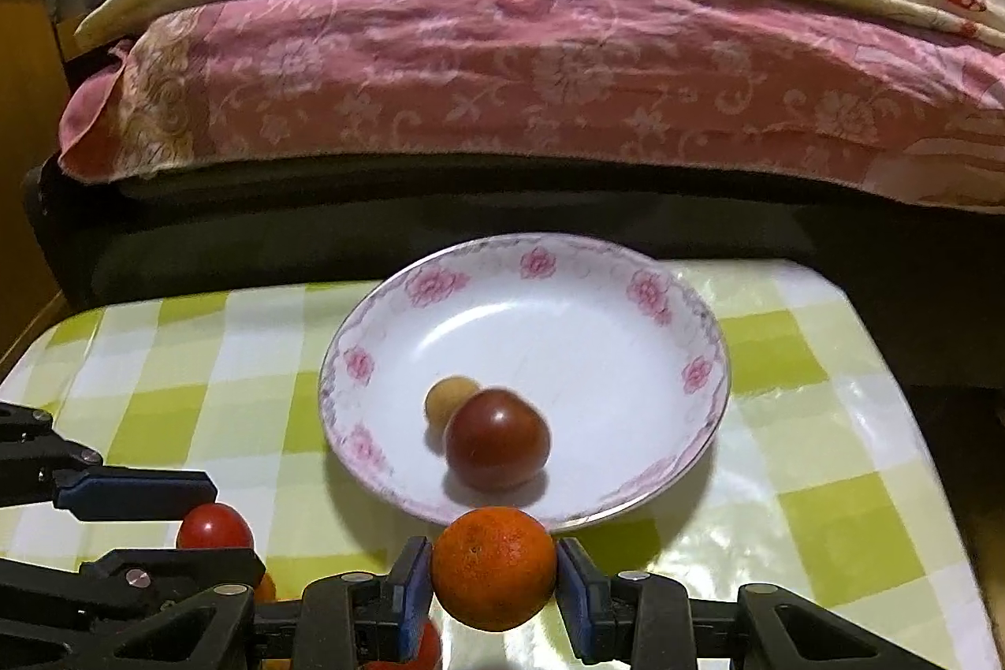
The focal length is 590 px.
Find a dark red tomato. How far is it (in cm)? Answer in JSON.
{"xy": [496, 440], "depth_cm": 21.7}
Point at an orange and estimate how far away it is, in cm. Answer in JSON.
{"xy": [493, 568], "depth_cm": 12.5}
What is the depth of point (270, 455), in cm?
26.7
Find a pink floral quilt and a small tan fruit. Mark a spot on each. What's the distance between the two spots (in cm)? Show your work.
Pink floral quilt: at (574, 52), depth ≈ 26.5 cm
Small tan fruit: at (445, 400), depth ≈ 24.5 cm
Difference in the image plane ≈ 19.5 cm
Depth difference = 26.5 − 24.5 = 2.0 cm
Straight-line distance = √(difference in the image plane² + depth difference²) = √(19.5² + 2.0²) = 19.6 cm
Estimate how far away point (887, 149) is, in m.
0.263
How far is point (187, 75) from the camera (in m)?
0.289
